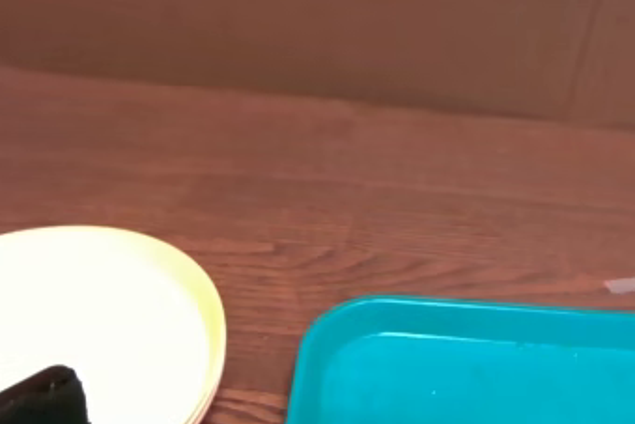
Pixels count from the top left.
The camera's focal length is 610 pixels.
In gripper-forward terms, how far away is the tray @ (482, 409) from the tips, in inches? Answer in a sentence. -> The tray @ (482, 409) lies ahead of the gripper tips, along the gripper axis, by 5.8 inches.
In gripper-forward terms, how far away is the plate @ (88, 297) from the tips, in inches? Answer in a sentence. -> The plate @ (88, 297) lies ahead of the gripper tips, along the gripper axis, by 7.9 inches.
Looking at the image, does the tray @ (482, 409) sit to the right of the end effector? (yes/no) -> Yes.
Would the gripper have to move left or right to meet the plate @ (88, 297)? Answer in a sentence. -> The side of the gripper that the plate @ (88, 297) is on is the left.
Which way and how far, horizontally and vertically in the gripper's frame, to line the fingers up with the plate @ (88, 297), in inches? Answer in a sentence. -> To center the plate @ (88, 297) on the tool axis, the gripper moves 6.3 inches left and 5.1 inches down.
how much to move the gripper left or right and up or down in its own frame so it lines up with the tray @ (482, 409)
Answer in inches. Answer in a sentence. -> The alignment correction needed for the tray @ (482, 409) in the gripper's frame is 2.0 inches right and 6.2 inches down.
